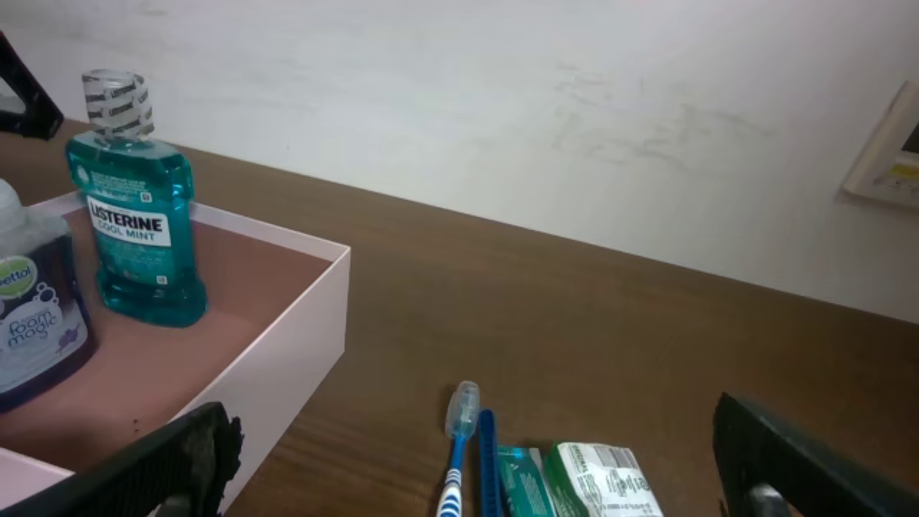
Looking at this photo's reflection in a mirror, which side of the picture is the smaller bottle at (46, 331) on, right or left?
right
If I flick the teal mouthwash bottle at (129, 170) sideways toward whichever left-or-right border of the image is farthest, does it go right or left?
right
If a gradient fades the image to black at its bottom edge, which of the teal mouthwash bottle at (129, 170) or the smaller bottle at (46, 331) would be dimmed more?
the smaller bottle
